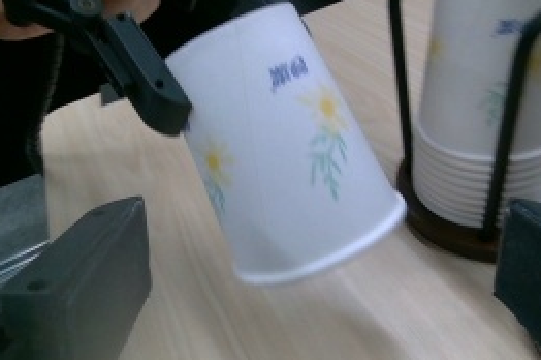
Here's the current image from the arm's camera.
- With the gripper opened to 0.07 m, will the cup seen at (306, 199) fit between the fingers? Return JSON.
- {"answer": true}
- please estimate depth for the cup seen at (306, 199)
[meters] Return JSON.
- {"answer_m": 0.144}
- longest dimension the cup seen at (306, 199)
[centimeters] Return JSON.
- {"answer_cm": 8.2}
